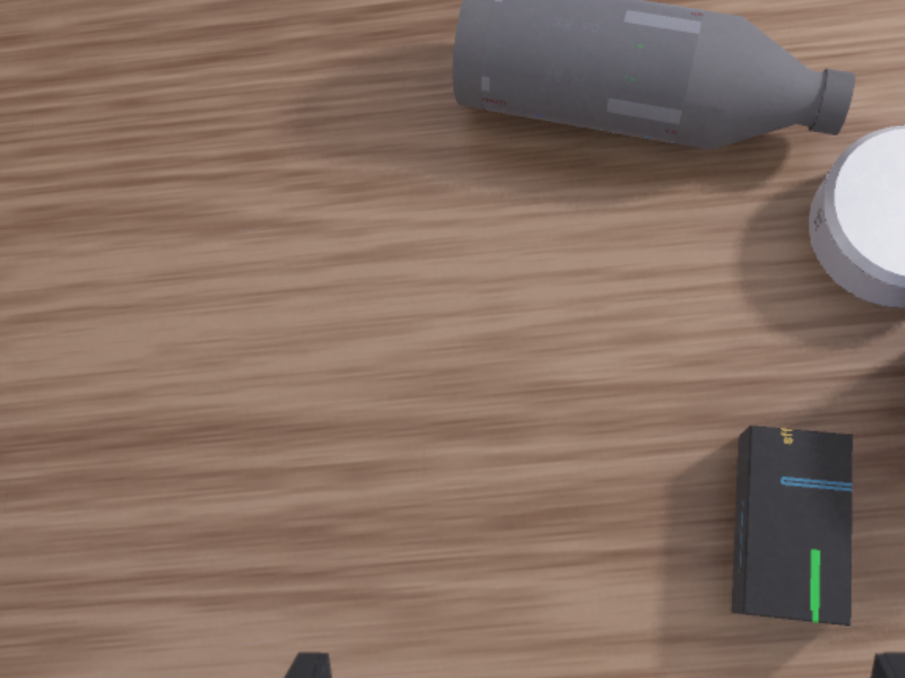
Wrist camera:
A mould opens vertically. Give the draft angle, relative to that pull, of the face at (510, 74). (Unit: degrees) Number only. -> 35
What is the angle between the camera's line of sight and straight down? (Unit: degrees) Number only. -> 18
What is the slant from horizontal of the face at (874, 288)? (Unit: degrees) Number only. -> 90
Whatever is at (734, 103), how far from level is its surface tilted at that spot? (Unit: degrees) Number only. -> 53
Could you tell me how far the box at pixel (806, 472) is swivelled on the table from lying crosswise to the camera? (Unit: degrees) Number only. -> 83
